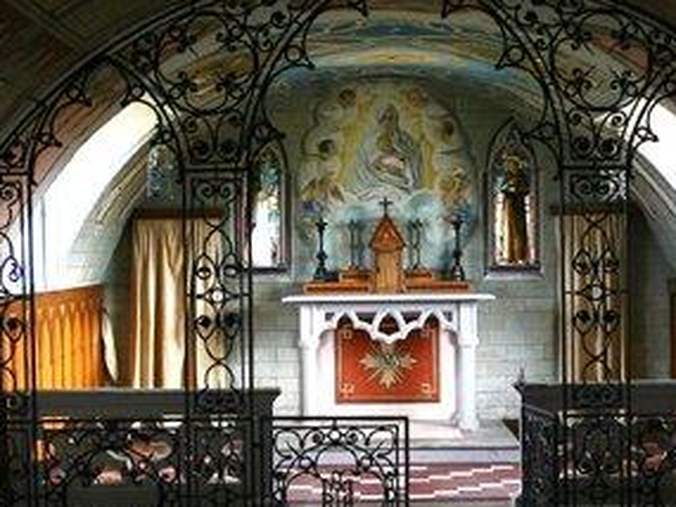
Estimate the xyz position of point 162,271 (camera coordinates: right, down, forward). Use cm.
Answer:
(-187, 19, 1465)

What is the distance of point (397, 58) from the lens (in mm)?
13149

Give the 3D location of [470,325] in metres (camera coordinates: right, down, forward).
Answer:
(1.33, 0.73, 13.55)

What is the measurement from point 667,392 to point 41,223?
18.4 ft

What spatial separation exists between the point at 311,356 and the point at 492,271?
255cm

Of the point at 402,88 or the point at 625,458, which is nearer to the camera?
the point at 625,458

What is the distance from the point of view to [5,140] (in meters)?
7.81

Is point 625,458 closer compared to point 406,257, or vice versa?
point 625,458

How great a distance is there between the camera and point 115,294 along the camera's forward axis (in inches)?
585

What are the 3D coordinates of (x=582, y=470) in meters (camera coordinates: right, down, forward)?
(1.53, 1.36, 8.40)

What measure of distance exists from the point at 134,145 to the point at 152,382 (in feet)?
9.68

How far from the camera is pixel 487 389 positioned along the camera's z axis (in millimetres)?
15114

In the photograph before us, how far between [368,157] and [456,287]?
1984mm

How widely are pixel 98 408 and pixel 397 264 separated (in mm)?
5027

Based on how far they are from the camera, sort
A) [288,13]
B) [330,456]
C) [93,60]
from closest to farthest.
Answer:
[93,60], [288,13], [330,456]

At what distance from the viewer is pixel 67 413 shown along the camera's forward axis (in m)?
9.70

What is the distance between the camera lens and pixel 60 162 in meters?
9.88

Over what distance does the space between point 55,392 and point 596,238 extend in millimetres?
6985

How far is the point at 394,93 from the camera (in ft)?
48.3

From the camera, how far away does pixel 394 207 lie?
15.0m

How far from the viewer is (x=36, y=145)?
811 cm

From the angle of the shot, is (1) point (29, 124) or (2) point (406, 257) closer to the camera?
(1) point (29, 124)

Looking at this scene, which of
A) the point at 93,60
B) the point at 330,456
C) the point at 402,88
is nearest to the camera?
the point at 93,60
